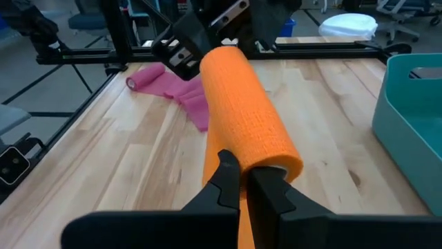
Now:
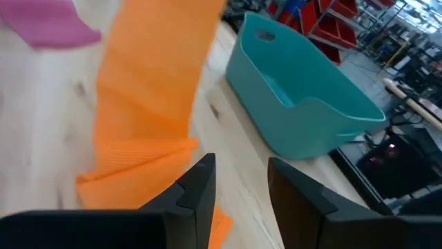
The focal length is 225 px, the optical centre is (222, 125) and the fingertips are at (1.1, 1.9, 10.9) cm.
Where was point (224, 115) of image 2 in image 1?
[368, 183]
